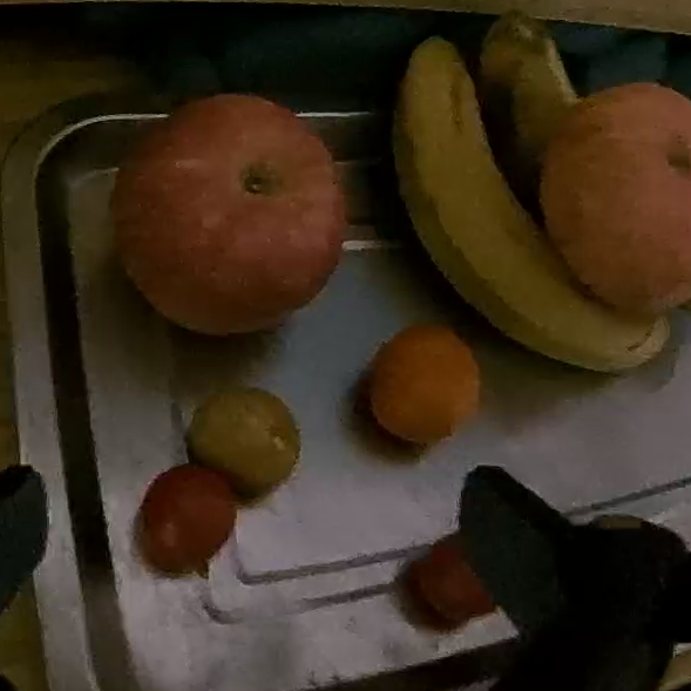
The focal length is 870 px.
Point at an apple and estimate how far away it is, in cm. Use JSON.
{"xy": [230, 202], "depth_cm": 21.5}
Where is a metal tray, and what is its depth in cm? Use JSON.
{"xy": [295, 609], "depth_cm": 22.2}
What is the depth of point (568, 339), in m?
0.263
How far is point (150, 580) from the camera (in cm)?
21.9
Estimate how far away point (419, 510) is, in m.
0.244
